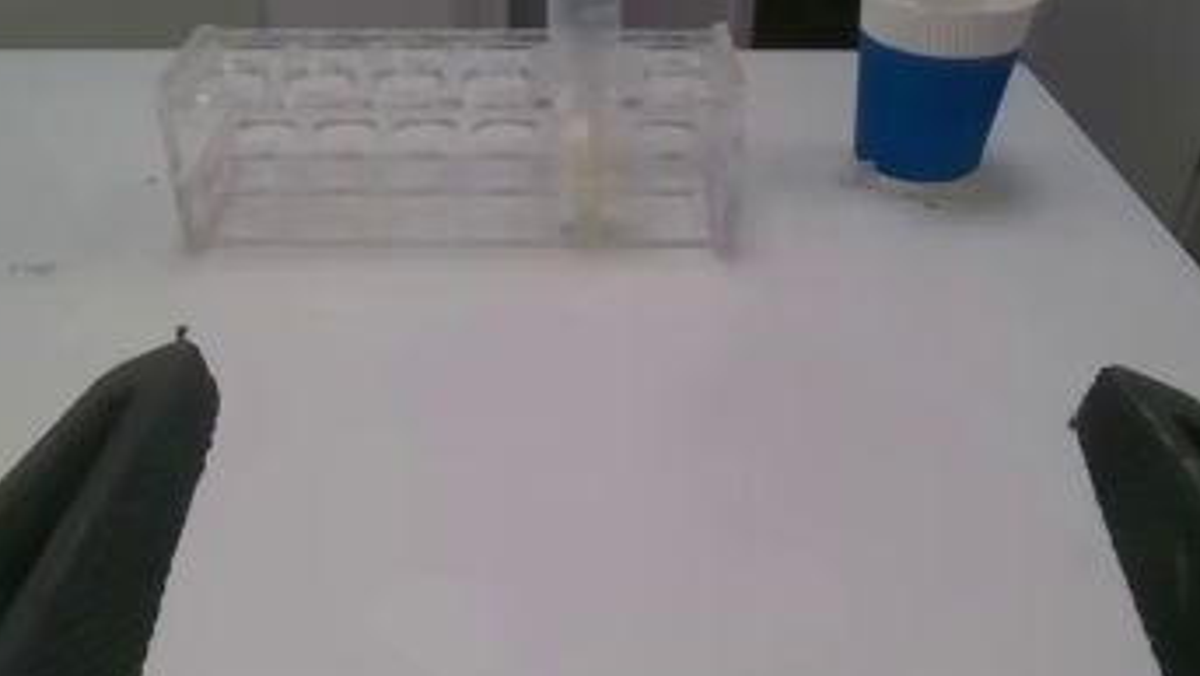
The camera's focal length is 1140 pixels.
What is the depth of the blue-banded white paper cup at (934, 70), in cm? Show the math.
Physical size ≈ 6.4 cm
Opposite edges: (858, 67), (1008, 73)
Size in pixels = √((1008 − 858)² + (73 − 67)²) = 150 px
Depth = focal length × physical size ÷ size in pixels = 1140 × 6.4 ÷ 150 = 48.6 cm
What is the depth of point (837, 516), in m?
0.363
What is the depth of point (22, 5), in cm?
138.2
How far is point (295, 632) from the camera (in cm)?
32.8
